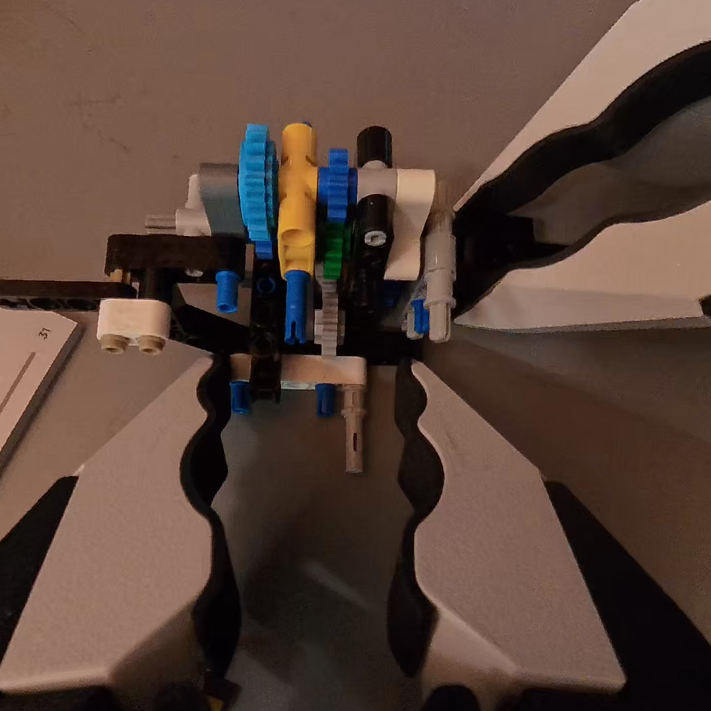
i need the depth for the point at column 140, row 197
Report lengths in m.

0.169 m from the camera.

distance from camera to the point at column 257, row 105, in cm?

Roughly 18.4 cm.

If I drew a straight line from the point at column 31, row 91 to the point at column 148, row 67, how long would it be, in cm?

I get 3.8 cm.

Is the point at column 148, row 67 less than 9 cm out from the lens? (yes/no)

No.

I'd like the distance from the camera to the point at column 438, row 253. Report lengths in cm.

12.6 cm, roughly.

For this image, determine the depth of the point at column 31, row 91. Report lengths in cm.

About 17.8 cm.

